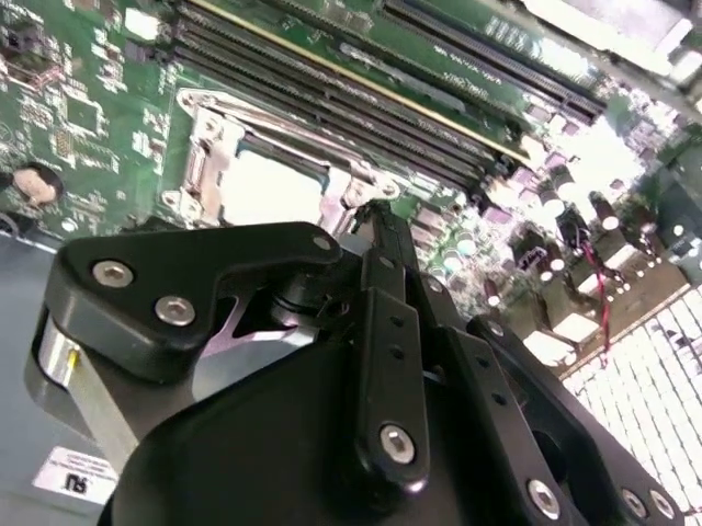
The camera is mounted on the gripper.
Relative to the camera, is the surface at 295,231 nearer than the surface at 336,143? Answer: Yes.
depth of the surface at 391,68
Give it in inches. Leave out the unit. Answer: 6.0
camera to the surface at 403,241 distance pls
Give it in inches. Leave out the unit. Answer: 5.7
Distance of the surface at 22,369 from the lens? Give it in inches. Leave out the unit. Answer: 7.9
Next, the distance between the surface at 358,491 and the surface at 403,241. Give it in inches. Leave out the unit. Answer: 3.7
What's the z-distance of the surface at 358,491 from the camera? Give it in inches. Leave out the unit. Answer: 2.4
